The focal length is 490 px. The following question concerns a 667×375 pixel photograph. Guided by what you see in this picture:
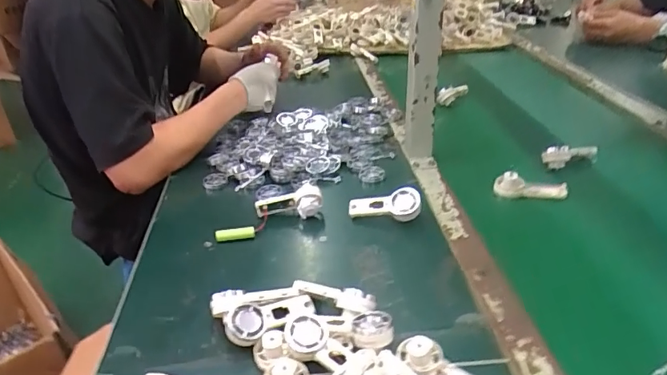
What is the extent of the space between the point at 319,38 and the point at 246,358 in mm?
1074

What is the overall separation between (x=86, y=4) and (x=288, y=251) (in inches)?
18.04

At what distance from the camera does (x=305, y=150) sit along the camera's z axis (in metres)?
0.805

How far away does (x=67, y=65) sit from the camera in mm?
698

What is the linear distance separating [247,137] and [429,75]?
0.331m

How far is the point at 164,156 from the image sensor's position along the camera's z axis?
765 millimetres

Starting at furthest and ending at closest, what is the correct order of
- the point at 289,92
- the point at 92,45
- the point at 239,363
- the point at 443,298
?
1. the point at 289,92
2. the point at 92,45
3. the point at 443,298
4. the point at 239,363

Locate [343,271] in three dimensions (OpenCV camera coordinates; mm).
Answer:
(11, 99, 580)

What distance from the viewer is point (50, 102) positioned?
758 millimetres

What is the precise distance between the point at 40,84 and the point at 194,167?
0.928 feet

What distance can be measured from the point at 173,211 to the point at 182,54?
50.9cm

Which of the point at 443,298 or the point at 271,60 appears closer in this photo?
the point at 443,298

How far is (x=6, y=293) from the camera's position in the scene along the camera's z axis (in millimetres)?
1273

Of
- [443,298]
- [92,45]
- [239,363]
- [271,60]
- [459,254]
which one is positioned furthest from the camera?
[271,60]

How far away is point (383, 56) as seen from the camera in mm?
1396

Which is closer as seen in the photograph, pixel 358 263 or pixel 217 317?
pixel 217 317

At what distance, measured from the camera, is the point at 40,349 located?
0.988m

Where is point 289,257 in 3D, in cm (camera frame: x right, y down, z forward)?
(-5.5, 8.8, 60.7)

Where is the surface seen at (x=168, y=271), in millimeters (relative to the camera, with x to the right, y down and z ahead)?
(-204, 104, 588)

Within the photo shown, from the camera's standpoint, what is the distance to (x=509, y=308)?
52.9 centimetres

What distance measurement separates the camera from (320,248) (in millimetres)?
621

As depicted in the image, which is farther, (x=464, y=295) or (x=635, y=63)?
(x=635, y=63)

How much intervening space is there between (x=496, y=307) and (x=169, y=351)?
13.50 inches
